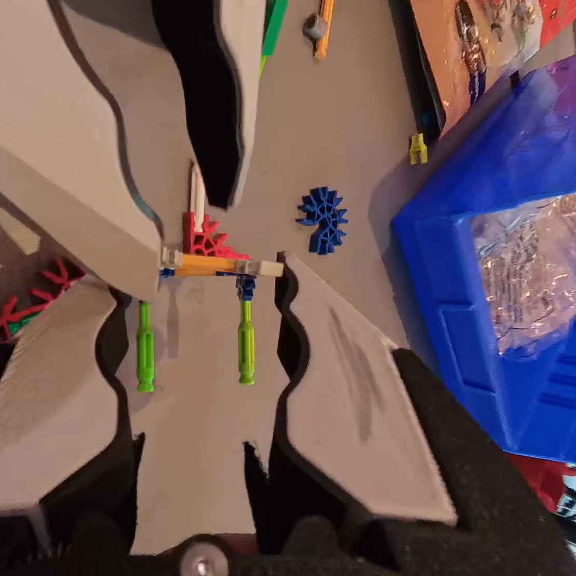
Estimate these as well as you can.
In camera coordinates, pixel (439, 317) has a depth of 31 cm.
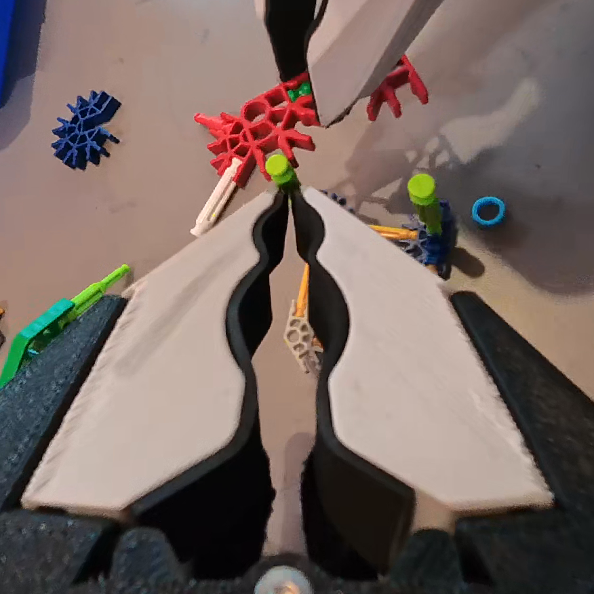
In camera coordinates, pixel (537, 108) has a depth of 17 cm.
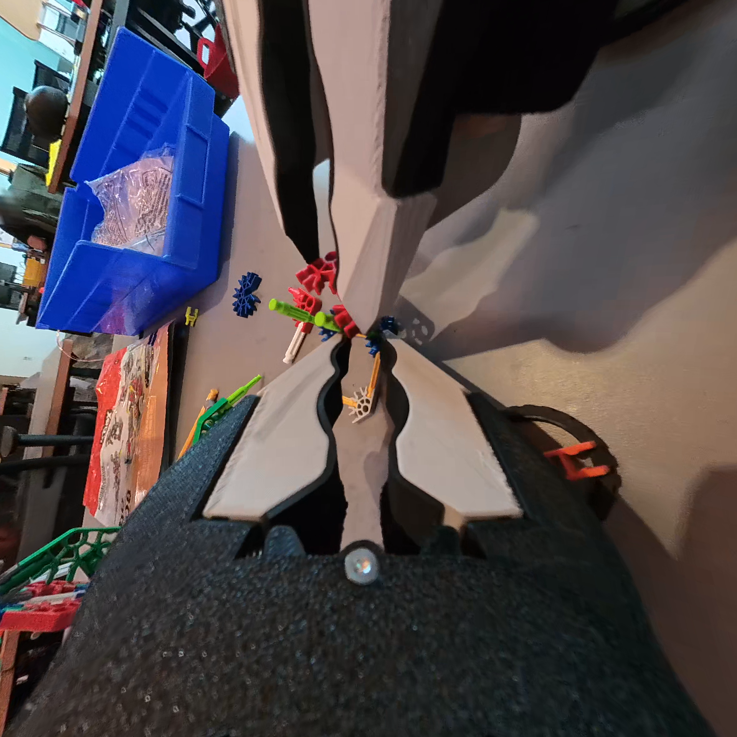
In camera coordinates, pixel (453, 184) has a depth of 9 cm.
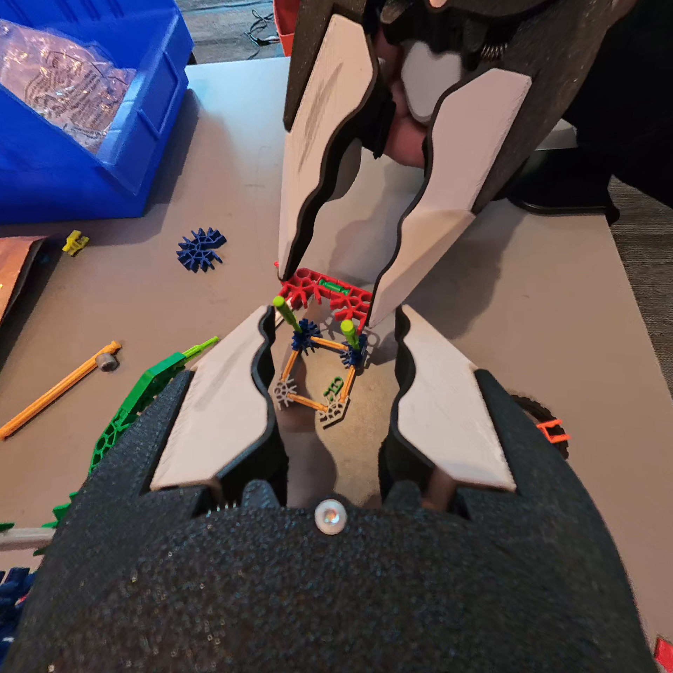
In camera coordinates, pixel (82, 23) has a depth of 26 cm.
